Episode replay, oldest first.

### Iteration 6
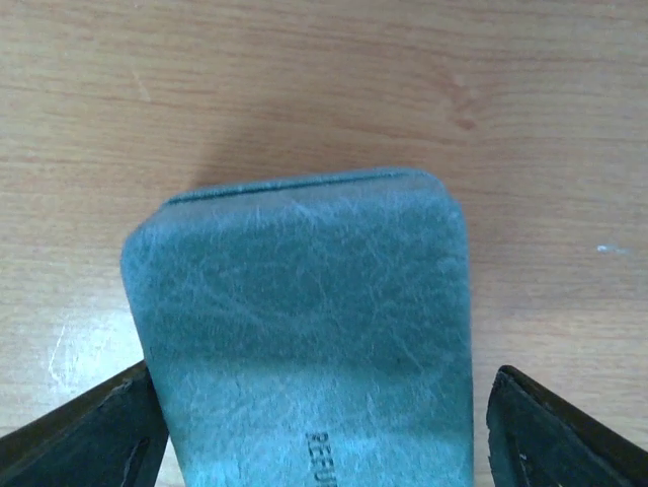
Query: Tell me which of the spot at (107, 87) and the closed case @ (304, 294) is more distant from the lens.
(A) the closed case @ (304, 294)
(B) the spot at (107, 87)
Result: (B) the spot at (107, 87)
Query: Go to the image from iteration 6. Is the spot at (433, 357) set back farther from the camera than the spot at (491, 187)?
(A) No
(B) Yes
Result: (A) No
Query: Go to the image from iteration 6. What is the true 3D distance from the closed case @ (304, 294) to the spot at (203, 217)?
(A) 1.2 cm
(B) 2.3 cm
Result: (B) 2.3 cm

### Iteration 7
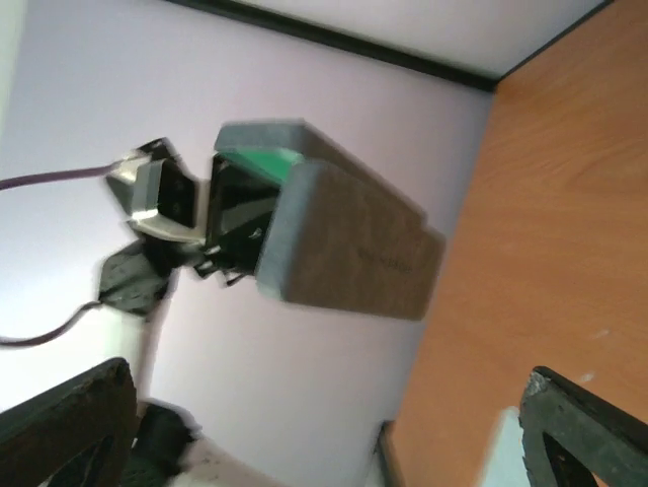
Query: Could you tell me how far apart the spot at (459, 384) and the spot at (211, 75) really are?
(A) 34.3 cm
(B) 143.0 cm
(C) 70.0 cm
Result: (C) 70.0 cm

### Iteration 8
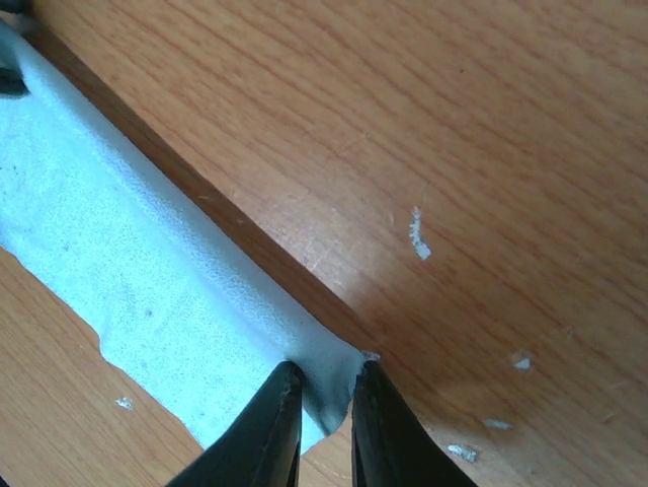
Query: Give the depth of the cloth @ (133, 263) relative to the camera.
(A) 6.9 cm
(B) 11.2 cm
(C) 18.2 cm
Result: (B) 11.2 cm

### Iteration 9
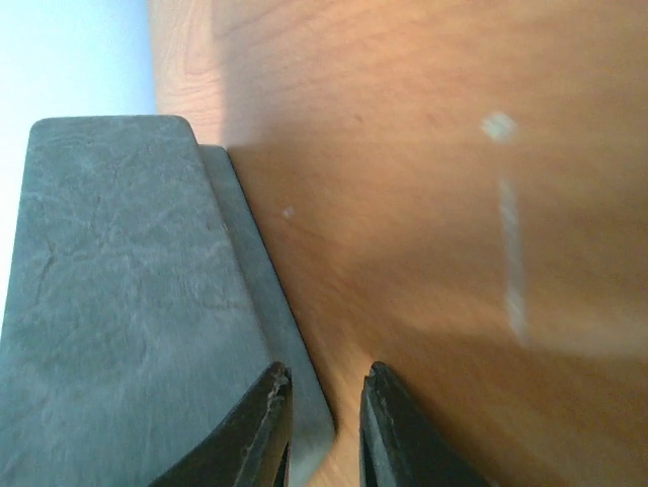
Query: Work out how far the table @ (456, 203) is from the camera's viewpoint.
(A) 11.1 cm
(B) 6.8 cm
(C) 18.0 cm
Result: (B) 6.8 cm
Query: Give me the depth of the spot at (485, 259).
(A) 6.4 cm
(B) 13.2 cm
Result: (A) 6.4 cm
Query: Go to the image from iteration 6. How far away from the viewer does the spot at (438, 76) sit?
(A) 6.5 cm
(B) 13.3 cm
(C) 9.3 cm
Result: (C) 9.3 cm

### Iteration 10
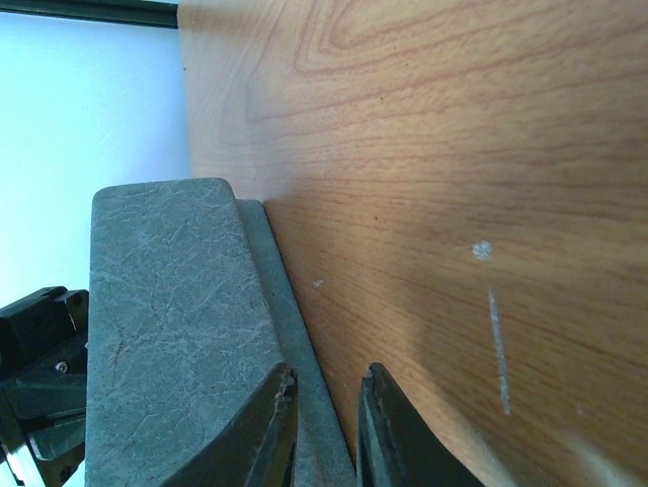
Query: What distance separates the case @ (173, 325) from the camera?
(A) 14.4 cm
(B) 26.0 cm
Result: (A) 14.4 cm
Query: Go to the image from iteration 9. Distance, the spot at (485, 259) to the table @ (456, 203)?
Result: 1.1 cm.
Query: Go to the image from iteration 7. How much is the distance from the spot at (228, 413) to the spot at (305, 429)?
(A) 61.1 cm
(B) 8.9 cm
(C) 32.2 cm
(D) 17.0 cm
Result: (D) 17.0 cm
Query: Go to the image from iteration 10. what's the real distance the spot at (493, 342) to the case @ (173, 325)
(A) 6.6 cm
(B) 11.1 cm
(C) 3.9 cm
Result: (B) 11.1 cm
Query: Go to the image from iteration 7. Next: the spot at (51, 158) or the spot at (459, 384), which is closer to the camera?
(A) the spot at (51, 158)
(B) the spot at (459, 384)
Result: (B) the spot at (459, 384)
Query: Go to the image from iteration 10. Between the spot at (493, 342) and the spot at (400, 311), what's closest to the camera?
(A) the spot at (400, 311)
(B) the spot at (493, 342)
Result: (B) the spot at (493, 342)
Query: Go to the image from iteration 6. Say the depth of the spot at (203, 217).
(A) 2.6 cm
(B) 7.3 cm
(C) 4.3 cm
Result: (B) 7.3 cm
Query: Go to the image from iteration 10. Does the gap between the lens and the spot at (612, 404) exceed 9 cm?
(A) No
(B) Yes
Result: (A) No
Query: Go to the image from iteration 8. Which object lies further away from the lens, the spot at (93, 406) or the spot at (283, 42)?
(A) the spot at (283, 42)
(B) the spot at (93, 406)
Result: (B) the spot at (93, 406)
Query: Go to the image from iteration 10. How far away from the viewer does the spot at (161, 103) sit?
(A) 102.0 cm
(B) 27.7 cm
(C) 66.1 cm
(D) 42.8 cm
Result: (C) 66.1 cm
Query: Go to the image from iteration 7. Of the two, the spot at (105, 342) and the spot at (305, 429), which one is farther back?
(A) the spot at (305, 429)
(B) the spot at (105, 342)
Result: (A) the spot at (305, 429)
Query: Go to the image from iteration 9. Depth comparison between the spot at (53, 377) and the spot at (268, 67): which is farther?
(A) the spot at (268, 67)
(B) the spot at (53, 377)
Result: (A) the spot at (268, 67)
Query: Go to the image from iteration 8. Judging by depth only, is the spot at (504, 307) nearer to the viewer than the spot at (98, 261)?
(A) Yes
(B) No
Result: (A) Yes
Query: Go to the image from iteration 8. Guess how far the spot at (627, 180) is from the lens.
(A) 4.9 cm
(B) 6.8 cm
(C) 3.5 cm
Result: (B) 6.8 cm
